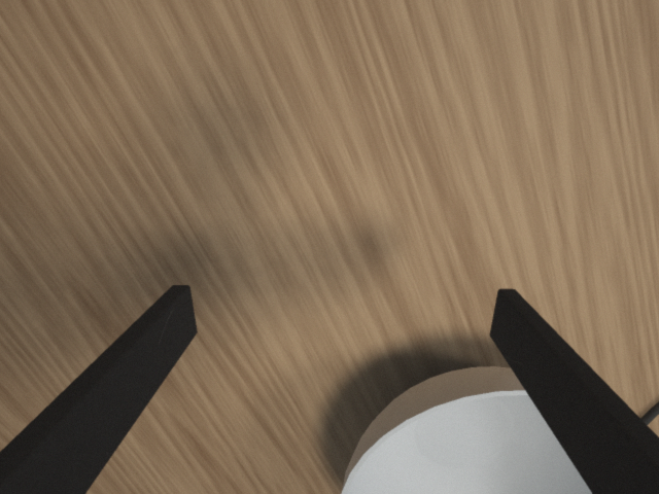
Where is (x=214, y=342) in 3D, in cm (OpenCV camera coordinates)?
(-7.6, 6.4, 23.9)

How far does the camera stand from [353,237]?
0.682 feet

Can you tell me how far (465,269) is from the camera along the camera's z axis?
8.30 inches

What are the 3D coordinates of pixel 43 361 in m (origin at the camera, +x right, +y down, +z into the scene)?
(-0.194, 0.079, 0.251)

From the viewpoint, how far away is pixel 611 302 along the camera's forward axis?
213mm

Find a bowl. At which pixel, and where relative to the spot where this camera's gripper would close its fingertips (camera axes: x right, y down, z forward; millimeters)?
(462,442), offset (96, 126, 141)

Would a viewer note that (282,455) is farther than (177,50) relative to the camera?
Yes

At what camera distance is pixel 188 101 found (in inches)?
7.37

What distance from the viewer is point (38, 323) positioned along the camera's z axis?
0.240 m

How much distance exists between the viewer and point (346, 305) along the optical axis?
0.734 ft

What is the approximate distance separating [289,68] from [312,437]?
25.1 centimetres

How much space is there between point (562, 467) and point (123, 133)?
13.99 inches

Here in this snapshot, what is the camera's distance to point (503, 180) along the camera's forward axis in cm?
19.1

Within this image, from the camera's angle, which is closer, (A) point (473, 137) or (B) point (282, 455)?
(A) point (473, 137)

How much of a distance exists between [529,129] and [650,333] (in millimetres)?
167

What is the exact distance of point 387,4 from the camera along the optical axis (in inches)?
6.55

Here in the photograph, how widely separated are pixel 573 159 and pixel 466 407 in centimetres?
17.7
